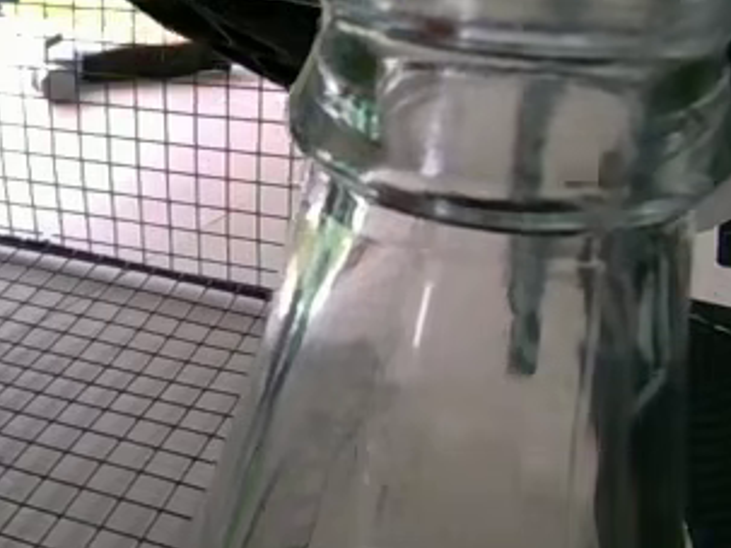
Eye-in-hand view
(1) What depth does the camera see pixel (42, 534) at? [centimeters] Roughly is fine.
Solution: ~25cm
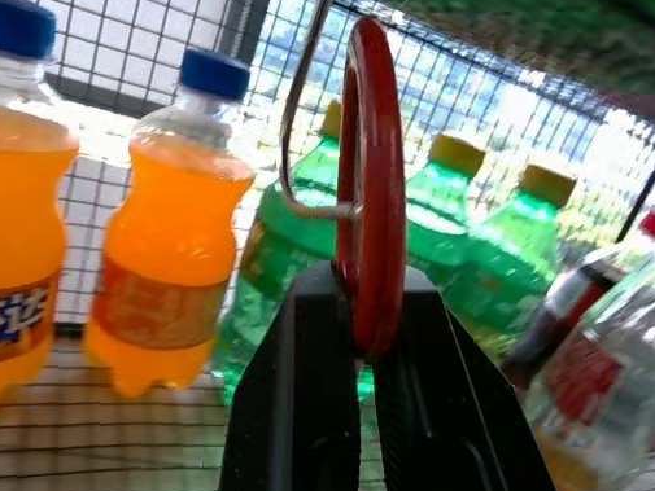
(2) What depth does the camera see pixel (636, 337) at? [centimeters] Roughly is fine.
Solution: ~22cm
